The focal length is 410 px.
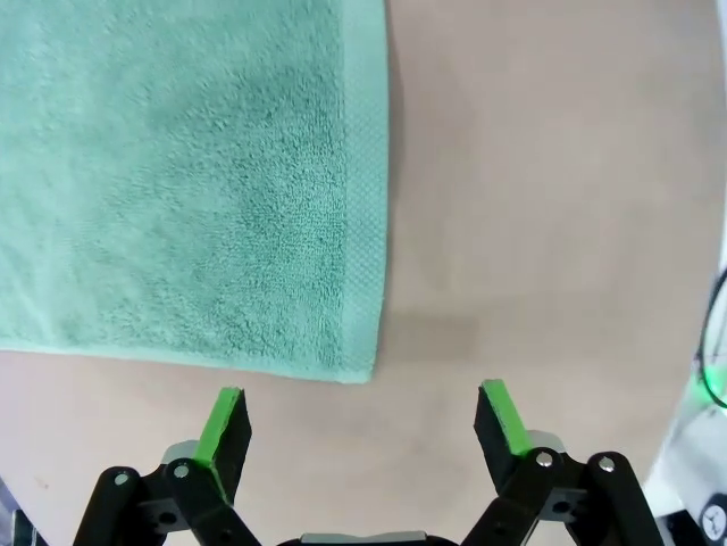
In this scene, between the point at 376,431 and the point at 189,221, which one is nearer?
the point at 189,221

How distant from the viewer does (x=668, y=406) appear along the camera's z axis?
182mm

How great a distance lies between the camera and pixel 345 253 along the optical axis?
17.0cm

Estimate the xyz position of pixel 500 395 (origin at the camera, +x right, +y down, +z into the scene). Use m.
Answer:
(0.043, 0.036, 0.121)

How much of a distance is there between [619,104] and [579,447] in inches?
6.95

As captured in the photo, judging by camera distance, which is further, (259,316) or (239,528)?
(259,316)

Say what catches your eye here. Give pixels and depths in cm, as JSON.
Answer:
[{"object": "towel", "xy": [181, 172], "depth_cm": 16.3}]

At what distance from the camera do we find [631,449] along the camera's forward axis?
19.3 cm

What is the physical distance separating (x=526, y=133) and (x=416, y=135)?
0.044 meters

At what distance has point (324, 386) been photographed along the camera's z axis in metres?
0.192

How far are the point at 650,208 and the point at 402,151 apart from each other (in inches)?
4.48

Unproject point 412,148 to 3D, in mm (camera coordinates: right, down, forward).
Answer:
(19, -51, 153)

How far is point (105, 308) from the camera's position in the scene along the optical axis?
191mm

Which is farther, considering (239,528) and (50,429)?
(50,429)

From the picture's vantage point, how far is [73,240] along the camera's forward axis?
179 mm

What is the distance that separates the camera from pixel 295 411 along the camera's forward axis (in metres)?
0.199

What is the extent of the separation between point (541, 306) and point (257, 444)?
6.38 inches

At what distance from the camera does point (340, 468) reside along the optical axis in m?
0.210
